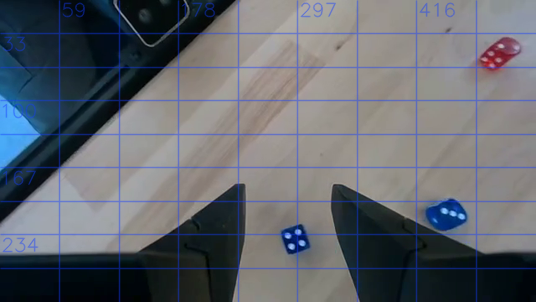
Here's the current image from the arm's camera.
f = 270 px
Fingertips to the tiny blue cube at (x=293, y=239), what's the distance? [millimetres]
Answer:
50
